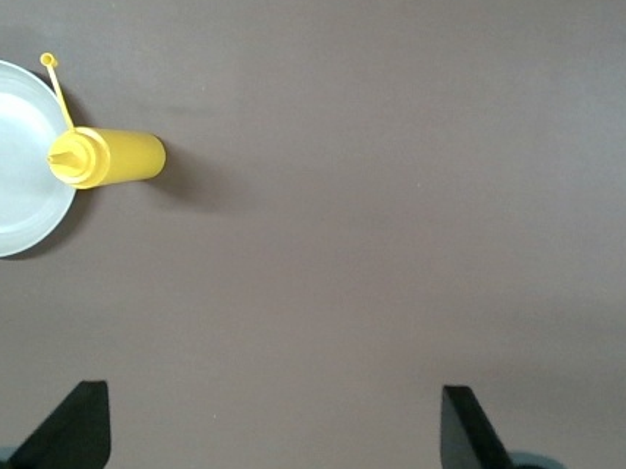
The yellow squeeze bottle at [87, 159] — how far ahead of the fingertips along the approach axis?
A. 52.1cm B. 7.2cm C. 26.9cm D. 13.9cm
C.

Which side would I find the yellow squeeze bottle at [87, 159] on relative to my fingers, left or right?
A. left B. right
A.

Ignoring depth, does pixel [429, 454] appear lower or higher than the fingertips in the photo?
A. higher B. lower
B.

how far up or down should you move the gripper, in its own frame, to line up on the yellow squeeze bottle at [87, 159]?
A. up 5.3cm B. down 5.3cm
A.

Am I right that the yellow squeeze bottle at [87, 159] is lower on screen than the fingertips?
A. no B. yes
A.

